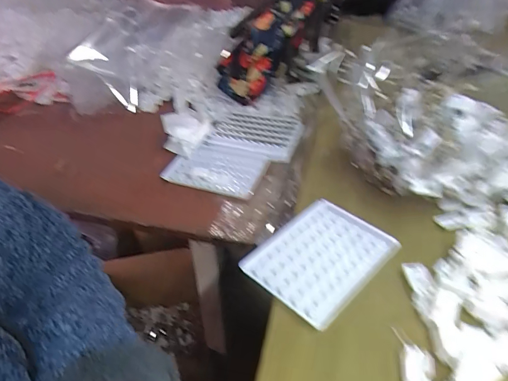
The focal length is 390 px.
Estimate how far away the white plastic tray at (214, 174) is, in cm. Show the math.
Edges: (173, 158), (260, 179)
Physical size ≈ 12.6 cm
Size in pixels = √((260 − 173)² + (179 − 158)²) = 89 px
Depth = focal length × physical size ÷ size in pixels = 390 × 12.6 ÷ 89 = 55.2 cm
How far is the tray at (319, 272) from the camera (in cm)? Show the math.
Edges: (355, 215), (278, 299)
Physical size ≈ 11.0 cm
Size in pixels = √((355 − 278)² + (299 − 215)²) = 114 px
Depth = focal length × physical size ÷ size in pixels = 390 × 11.0 ÷ 114 = 37.6 cm
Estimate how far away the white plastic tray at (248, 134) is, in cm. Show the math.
Edges: (214, 122), (297, 145)
Physical size ≈ 13.4 cm
Size in pixels = √((297 − 214)² + (145 − 122)²) = 86 px
Depth = focal length × physical size ÷ size in pixels = 390 × 13.4 ÷ 86 = 60.8 cm
